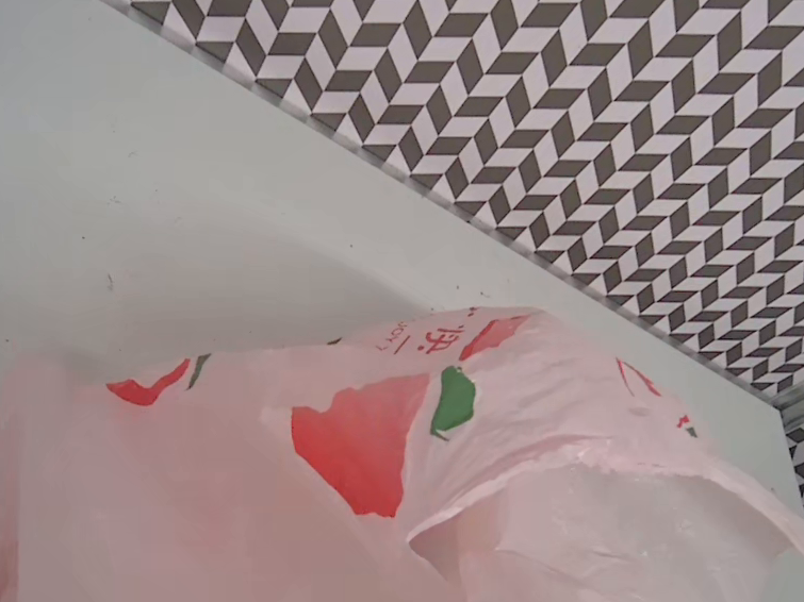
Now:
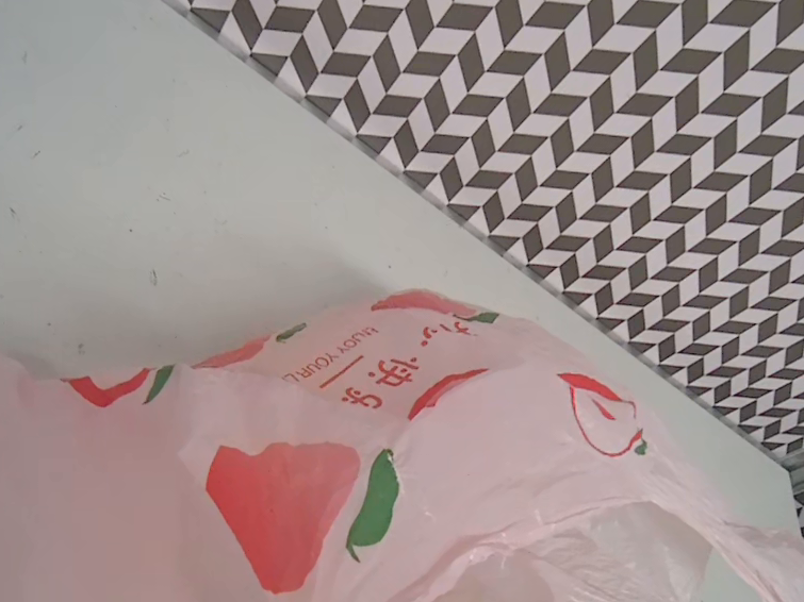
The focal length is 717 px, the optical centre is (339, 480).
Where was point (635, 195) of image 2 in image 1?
[637, 176]
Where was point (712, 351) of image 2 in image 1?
[722, 317]
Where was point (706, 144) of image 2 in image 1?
[704, 122]
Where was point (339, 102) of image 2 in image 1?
[344, 117]
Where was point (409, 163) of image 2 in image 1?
[414, 167]
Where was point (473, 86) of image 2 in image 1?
[473, 89]
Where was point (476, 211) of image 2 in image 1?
[482, 205]
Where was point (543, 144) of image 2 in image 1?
[544, 136]
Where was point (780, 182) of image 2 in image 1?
[779, 151]
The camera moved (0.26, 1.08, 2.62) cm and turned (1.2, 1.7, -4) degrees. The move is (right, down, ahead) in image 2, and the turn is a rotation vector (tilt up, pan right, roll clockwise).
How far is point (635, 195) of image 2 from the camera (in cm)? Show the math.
Match in image 1: (637, 176)
Lens distortion: small, but non-square pixels can throw off triangulation
Depth by eye ≈ 62.5 cm
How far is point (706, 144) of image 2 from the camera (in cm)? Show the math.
Match in image 1: (704, 122)
Lens distortion: small, but non-square pixels can throw off triangulation
Depth by eye ≈ 58.7 cm
